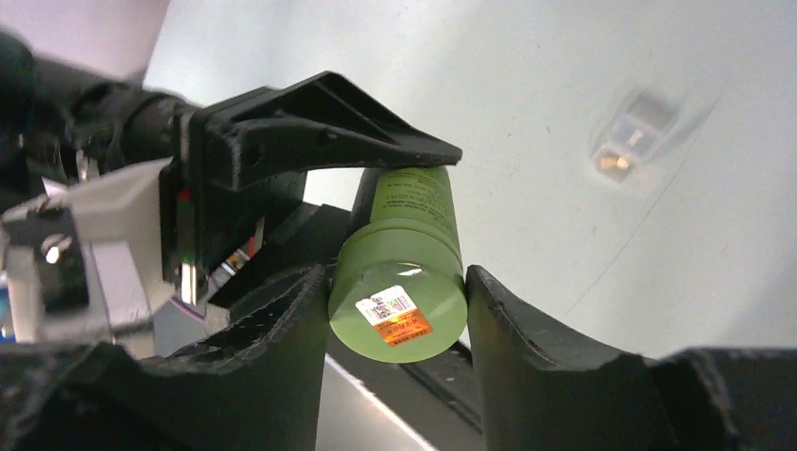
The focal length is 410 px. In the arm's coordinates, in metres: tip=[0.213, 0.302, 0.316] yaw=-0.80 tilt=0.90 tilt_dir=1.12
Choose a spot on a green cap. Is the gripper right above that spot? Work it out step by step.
Green cap: pixel (376, 272)
Spot straight below the gripper: (400, 273)
Gap right in the picture ≈ 0.001 m
Gap up in the picture ≈ 0.004 m
Picture right, in the arm's axes = (cos(yaw), sin(yaw)) = (cos(-0.80), sin(-0.80)) = (0.697, -0.717)
Picture up, in the arm's axes = (-sin(yaw), cos(yaw)) = (0.717, 0.697)
Move = gap right · picture right + gap up · picture up = 0.001 · (0.697, -0.717) + 0.004 · (0.717, 0.697) = (0.004, 0.002) m
New position = tip + move = (0.213, 0.302) + (0.004, 0.002) = (0.217, 0.304) m
Length of the move = √(0.004² + 0.002²) = 0.004 m
Lined up (within 0.02 m)? 0.004 < 0.02, so yes
